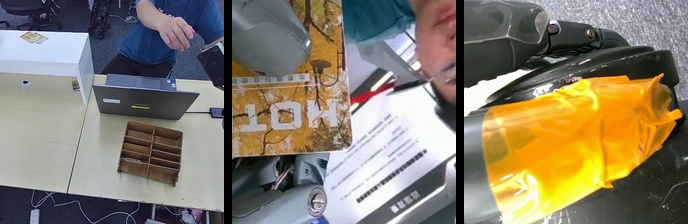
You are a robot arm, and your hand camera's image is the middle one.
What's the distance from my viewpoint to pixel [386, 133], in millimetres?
7245 millimetres
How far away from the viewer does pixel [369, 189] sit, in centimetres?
736.4 centimetres
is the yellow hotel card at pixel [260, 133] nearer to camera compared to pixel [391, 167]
yep
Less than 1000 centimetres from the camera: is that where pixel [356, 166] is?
yep
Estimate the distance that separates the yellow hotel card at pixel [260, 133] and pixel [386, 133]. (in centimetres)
717.7 centimetres
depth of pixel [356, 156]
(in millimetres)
7403 millimetres
